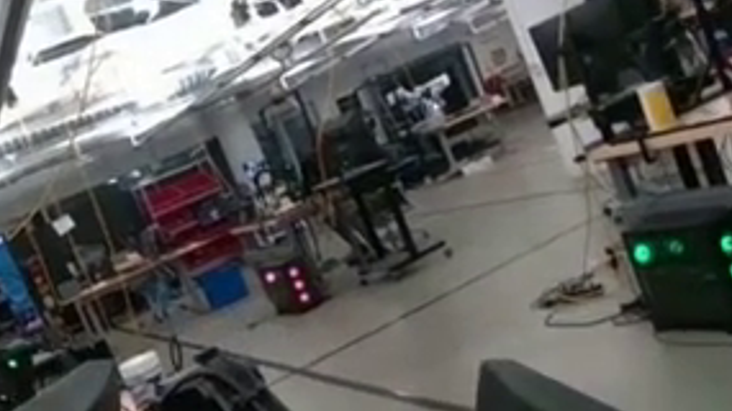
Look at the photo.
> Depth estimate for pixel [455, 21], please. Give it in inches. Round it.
That's 234 inches.
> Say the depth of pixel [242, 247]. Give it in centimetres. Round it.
Looks like 586 centimetres.
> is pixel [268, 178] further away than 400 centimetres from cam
yep
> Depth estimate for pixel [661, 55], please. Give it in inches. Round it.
Somewhere near 148 inches.
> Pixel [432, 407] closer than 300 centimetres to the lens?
nope
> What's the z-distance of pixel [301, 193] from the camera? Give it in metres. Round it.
It's roughly 5.84 metres from the lens.
